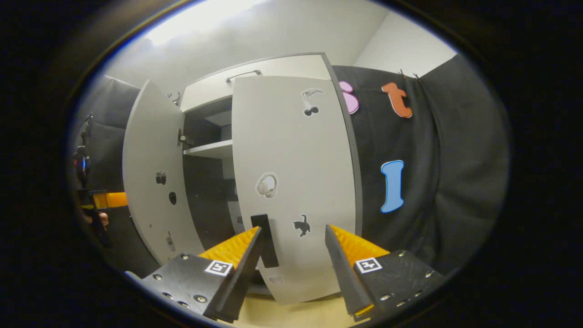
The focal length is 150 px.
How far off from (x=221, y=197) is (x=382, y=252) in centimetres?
67.6

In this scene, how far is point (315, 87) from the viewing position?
30.3cm

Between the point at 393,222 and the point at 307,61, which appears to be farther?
the point at 393,222

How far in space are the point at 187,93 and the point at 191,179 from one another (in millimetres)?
378

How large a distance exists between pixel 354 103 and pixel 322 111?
1.690ft

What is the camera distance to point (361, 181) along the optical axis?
0.70 m

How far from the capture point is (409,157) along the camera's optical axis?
0.65 meters

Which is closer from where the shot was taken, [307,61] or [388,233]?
[307,61]

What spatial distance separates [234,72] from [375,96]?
2.433 feet

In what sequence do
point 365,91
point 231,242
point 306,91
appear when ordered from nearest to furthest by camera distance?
point 231,242, point 306,91, point 365,91

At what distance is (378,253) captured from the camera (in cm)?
7.9

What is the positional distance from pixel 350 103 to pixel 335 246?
2.565 ft

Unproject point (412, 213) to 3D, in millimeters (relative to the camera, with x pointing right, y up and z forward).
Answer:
(776, -336, 666)

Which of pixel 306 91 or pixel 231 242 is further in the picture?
pixel 306 91

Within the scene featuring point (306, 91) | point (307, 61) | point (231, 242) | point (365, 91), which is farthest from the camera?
point (365, 91)

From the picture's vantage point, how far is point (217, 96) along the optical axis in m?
0.37

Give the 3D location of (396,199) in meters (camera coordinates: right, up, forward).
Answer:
(0.607, -0.214, 0.682)

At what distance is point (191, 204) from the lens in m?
0.40

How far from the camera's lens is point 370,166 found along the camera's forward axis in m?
0.69

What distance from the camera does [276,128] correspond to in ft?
0.89

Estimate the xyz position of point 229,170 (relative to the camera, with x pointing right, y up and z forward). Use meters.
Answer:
(-0.304, -0.018, 0.669)

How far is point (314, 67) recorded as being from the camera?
0.36 meters

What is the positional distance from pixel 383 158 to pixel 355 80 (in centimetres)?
54.2
